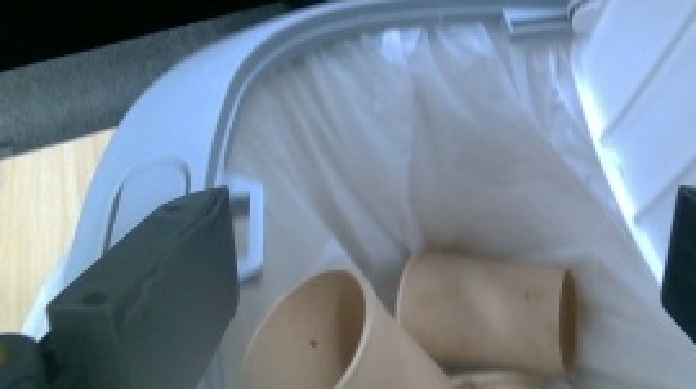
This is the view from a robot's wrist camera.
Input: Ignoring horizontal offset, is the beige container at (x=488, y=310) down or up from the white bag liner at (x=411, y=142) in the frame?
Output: down
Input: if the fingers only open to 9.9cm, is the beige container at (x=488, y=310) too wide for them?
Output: no
